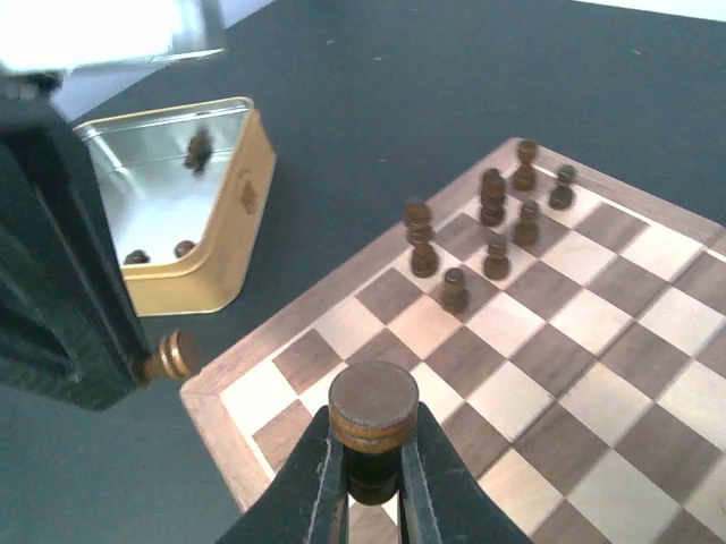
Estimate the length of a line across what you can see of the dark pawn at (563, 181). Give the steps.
Actual size: about 2.8 cm
Endpoints: (560, 210), (565, 166)
Size in the image = sqrt((565 - 560)^2 + (210 - 166)^2) = 44 px
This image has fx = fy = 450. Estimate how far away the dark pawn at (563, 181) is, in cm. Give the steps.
Distance = focal length * actual size / size in the image = 450 * 2.8 / 44 = 28.6 cm
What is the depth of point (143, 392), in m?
0.285
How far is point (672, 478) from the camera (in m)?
0.179
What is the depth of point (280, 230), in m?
0.351
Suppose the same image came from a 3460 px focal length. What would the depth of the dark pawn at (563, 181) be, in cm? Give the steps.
Distance = focal length * actual size / size in the image = 3460 * 2.8 / 44 = 220.2 cm
